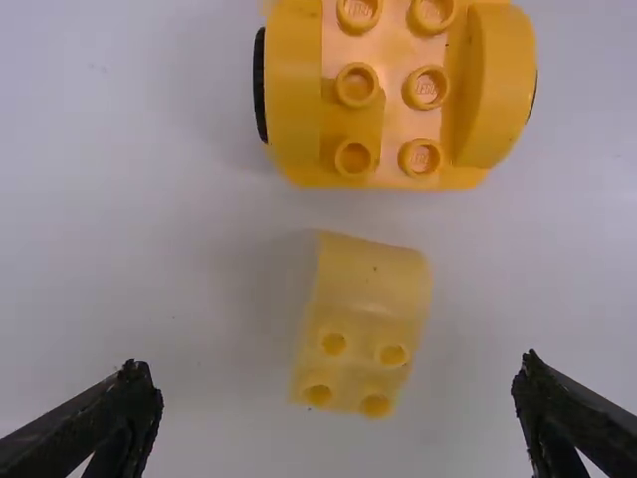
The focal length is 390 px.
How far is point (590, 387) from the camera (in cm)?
13.6
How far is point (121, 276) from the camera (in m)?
0.12
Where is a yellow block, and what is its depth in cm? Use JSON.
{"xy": [362, 323], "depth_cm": 9.9}
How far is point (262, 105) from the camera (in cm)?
8.3
